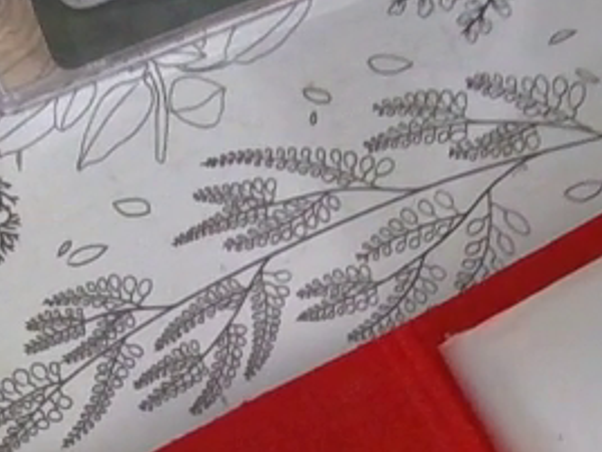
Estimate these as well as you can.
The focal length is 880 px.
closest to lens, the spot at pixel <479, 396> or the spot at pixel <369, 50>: spot at pixel <479, 396>
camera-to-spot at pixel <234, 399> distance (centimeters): 13
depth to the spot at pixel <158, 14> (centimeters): 14
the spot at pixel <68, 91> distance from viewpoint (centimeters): 14
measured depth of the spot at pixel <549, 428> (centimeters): 12
